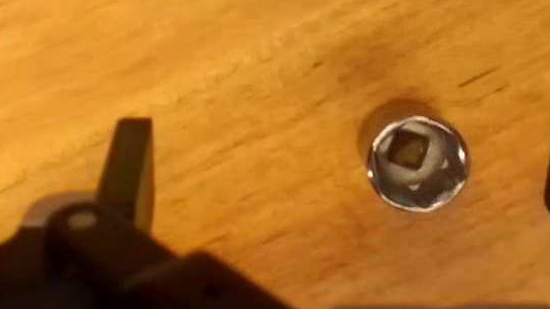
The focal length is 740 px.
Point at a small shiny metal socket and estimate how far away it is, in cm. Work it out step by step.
Position in the image: (417, 159)
Opposite edges: (371, 141), (462, 186)
Span in pixels = √((462 − 371)² + (186 − 141)²) = 102 px
Actual span ≈ 3.0 cm
Distance from the camera = focal length × actual span / span in pixels = 740 × 3.0 / 102 = 21.8 cm
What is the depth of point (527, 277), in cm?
22.6
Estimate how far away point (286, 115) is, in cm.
23.0
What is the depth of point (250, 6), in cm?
22.8
